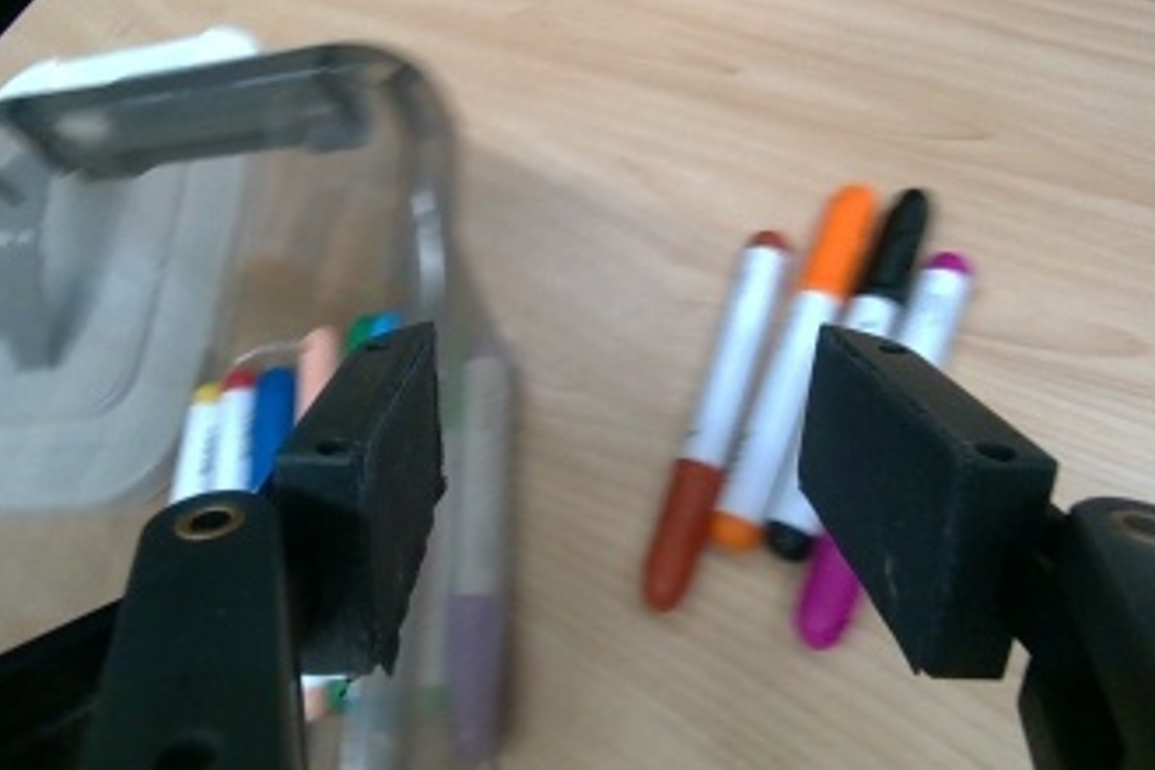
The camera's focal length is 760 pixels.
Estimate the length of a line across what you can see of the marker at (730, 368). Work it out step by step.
True span ≈ 13.4 cm
Opposite edges: (657, 606), (773, 232)
Span in pixels = √((773 − 657)² + (606 − 232)²) = 392 px
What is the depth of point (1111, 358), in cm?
24.0
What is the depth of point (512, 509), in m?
0.265
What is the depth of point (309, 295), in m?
0.320
